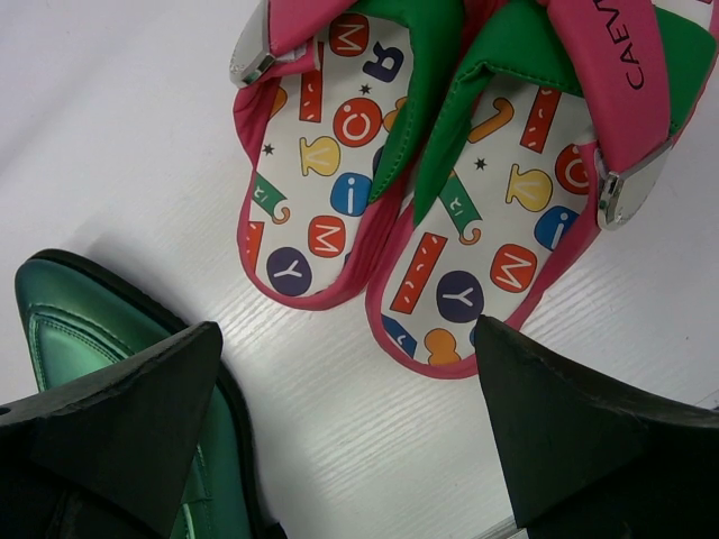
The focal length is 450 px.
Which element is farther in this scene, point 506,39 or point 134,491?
point 506,39

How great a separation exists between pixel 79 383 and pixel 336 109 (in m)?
0.181

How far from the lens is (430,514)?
27.5cm

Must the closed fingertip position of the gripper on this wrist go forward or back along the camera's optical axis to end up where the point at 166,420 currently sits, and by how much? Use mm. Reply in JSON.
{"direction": "back", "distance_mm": 41}

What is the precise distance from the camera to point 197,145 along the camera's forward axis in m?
0.282

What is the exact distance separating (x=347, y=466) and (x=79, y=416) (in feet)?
0.763

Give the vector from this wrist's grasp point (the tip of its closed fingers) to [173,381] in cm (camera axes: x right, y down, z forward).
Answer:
(-4.2, 0.8, -3.7)

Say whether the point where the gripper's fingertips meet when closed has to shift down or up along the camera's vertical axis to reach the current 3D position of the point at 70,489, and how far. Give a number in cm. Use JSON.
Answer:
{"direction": "down", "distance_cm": 1.7}

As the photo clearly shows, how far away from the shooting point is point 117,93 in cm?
29.0

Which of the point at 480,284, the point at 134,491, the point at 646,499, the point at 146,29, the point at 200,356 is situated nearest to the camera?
the point at 646,499

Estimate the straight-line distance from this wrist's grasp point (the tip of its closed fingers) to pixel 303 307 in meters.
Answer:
0.106

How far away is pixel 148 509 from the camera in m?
0.099

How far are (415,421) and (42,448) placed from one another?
23.0 cm

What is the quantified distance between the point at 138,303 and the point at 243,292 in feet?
0.211

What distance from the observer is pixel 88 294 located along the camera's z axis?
260 mm

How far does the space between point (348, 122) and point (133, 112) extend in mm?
158

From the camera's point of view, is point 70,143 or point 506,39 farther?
point 70,143

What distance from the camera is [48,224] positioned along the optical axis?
307 millimetres

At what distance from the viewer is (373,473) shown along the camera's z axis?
27.9 cm

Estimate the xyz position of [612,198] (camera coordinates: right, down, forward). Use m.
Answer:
(0.095, -0.028, 0.167)

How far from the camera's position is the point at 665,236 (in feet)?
0.780

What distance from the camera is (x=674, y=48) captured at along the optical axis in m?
0.182

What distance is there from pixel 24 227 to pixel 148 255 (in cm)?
10.0

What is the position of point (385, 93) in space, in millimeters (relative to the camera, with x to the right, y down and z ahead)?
(12, -91, 226)

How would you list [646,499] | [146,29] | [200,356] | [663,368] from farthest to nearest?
1. [146,29]
2. [663,368]
3. [200,356]
4. [646,499]

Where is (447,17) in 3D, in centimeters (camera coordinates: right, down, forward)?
(3.7, -10.9, 18.7)

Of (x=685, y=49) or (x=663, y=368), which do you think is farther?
(x=663, y=368)
